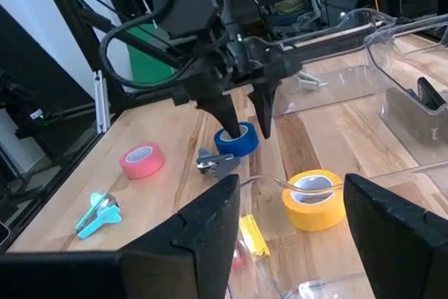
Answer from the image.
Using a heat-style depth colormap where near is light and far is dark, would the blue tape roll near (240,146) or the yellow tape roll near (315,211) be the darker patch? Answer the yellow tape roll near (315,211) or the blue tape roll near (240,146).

The blue tape roll.

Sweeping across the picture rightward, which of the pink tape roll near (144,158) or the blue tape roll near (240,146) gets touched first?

The pink tape roll.

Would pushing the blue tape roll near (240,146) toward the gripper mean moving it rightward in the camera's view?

Yes.

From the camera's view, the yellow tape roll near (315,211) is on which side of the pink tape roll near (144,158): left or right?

Right.

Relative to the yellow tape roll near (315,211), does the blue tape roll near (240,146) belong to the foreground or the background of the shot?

The background.

